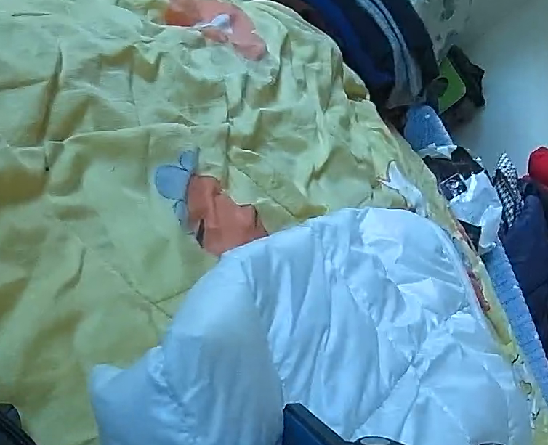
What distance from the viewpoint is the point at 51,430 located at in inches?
5.54

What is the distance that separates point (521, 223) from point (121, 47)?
1444mm

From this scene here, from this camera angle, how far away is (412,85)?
2.037ft

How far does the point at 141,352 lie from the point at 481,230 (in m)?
0.70

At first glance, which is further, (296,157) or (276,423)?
(296,157)

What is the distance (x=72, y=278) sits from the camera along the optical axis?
175mm

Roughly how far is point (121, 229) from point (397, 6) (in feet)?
1.73

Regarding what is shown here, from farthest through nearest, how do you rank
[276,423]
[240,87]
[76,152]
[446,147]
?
1. [446,147]
2. [240,87]
3. [76,152]
4. [276,423]

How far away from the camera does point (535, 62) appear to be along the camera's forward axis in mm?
2358

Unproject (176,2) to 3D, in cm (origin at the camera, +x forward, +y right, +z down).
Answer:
(36.2, -6.2, -15.8)

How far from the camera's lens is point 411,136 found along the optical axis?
85.2 cm

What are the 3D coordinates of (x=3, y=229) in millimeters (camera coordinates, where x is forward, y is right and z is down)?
(160, -86, 1)

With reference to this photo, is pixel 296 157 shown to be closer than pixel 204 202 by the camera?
No

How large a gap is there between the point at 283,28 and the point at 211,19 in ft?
0.29

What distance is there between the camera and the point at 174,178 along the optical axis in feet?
0.81

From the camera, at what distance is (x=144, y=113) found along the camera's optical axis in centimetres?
25.6

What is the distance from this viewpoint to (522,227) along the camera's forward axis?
4.781ft

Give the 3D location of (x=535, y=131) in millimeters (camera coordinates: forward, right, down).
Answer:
(2261, 1203, -432)

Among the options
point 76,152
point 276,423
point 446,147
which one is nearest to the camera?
point 276,423

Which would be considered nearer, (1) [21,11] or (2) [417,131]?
(1) [21,11]

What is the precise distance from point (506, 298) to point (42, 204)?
782 mm

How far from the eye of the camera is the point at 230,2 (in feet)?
1.43

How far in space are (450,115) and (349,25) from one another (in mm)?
1945
